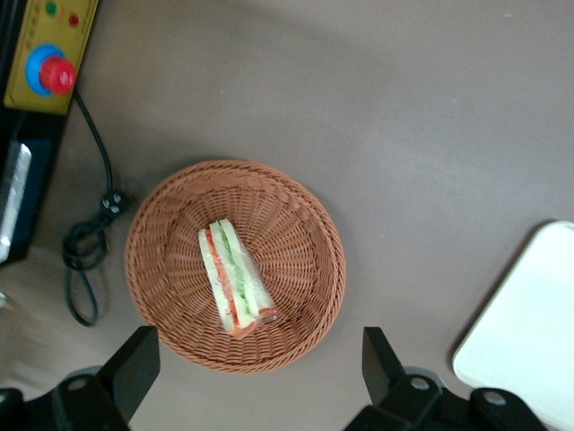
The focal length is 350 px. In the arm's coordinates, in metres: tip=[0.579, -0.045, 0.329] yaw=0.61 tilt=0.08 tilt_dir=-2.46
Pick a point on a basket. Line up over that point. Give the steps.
Basket: pixel (285, 228)
Going straight down, the gripper lands at: (298, 219)
Error right in the picture ≈ -0.017 m
Error up in the picture ≈ -0.012 m
Picture right, in the arm's axes = (cos(yaw), sin(yaw)) = (cos(0.61), sin(0.61)) = (0.820, 0.573)
Picture up, in the arm's axes = (-sin(yaw), cos(yaw)) = (-0.573, 0.820)
Move = error right × picture right + error up × picture up = -0.017 × (0.820, 0.573) + (-0.012) × (-0.573, 0.820) = (-0.007, -0.020) m
New position = tip + move = (0.579, -0.045) + (-0.007, -0.020) = (0.572, -0.065) m
Distance to move = √((-0.007)² + (-0.020)²) = 0.021 m
Already lined up (within 0.02 m)? 0.021 ≥ 0.02, so no
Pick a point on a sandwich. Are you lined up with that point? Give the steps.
Sandwich: pixel (244, 301)
Going straight down, the gripper lands at: (298, 219)
Error right in the picture ≈ -0.057 m
Error up in the picture ≈ -0.078 m
Picture right, in the arm's axes = (cos(yaw), sin(yaw)) = (cos(0.61), sin(0.61)) = (0.820, 0.573)
Picture up, in the arm's axes = (-sin(yaw), cos(yaw)) = (-0.573, 0.820)
Move = error right × picture right + error up × picture up = -0.057 × (0.820, 0.573) + (-0.078) × (-0.573, 0.820) = (-0.002, -0.097) m
New position = tip + move = (0.579, -0.045) + (-0.002, -0.097) = (0.577, -0.142) m
Distance to move = √((-0.002)² + (-0.097)²) = 0.097 m
Lined up (within 0.02 m)? 0.097 ≥ 0.02, so no
